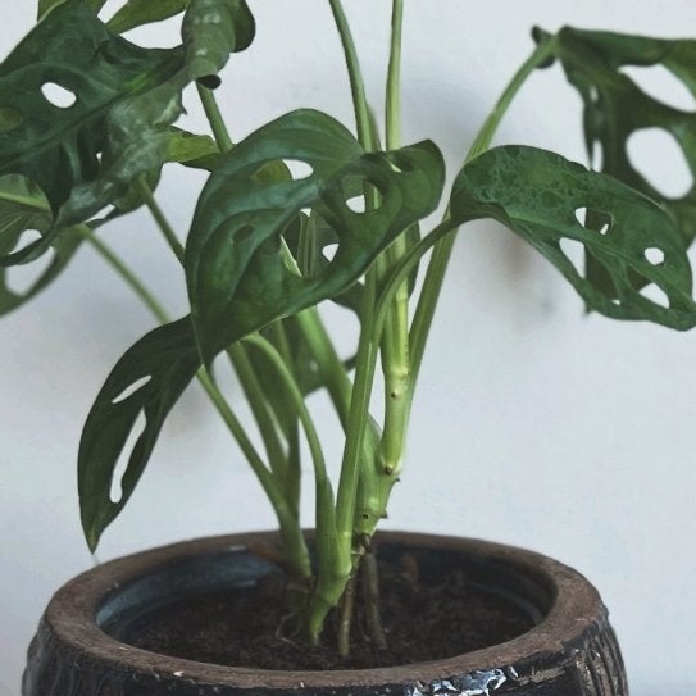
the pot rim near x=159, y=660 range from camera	669 millimeters
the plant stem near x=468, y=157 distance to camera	764 millimeters
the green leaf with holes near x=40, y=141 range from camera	607 millimeters
